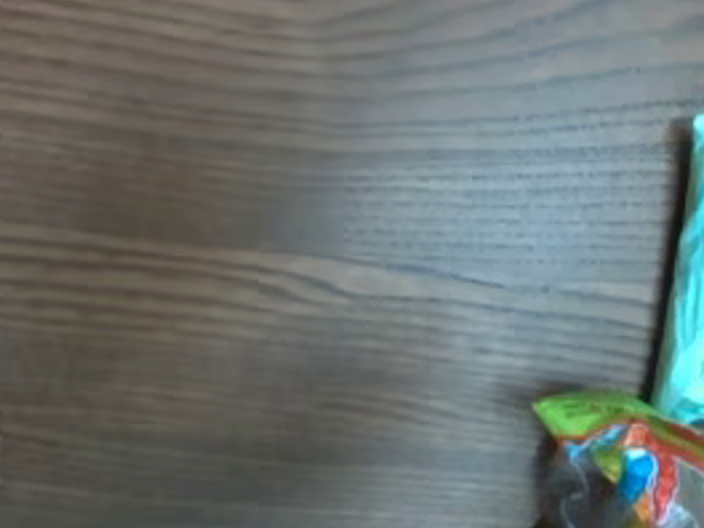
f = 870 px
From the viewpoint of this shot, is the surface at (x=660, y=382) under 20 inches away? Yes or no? yes
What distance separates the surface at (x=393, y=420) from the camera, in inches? about 14 inches
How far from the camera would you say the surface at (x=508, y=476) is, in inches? about 14 inches
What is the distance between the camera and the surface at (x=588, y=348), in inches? about 14 inches
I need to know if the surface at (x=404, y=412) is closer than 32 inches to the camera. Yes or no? yes
